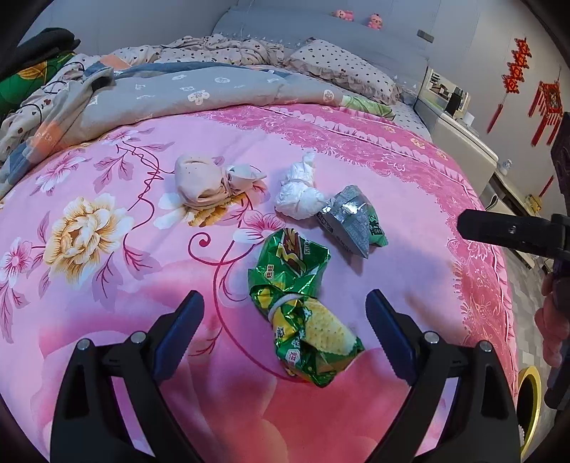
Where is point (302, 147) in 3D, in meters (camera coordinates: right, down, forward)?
(0.026, -0.131, 0.326)

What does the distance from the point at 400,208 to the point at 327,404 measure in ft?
0.814

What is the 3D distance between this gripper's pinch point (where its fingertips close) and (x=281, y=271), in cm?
1.5

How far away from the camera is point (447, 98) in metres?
1.203

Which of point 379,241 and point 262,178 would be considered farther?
point 262,178

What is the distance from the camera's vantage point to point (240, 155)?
27.4 centimetres

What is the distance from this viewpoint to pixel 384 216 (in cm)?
24.8

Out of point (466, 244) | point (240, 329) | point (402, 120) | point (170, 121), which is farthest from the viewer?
point (402, 120)

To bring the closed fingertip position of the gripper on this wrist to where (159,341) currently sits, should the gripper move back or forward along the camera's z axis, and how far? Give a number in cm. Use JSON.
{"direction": "back", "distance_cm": 6.4}

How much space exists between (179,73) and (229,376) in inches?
28.83

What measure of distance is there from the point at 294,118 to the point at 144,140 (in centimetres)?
29.8

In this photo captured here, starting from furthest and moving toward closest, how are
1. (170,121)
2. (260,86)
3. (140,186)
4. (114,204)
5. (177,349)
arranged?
(260,86) > (170,121) > (140,186) > (114,204) > (177,349)

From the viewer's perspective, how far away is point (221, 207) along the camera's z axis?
0.675 ft

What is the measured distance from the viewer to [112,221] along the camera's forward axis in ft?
0.547

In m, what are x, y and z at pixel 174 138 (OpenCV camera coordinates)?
(-0.171, -0.143, 0.284)

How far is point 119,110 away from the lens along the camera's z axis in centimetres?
27.2

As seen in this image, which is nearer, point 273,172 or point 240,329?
point 240,329

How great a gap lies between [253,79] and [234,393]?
629 mm

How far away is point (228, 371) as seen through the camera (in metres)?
0.113

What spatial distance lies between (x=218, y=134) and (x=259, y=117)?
0.382ft

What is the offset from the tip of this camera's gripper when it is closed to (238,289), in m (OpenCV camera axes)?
(-0.035, 0.008, 0.026)

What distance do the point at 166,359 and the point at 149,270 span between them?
106 mm

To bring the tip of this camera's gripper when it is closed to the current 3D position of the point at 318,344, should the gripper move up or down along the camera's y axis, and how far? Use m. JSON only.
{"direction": "down", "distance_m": 0.021}

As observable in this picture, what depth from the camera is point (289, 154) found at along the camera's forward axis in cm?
30.3

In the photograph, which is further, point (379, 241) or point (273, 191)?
point (273, 191)

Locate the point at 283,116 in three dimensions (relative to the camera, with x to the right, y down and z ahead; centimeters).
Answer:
(-0.6, -24.1, 41.5)

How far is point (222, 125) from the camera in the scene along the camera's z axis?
336mm
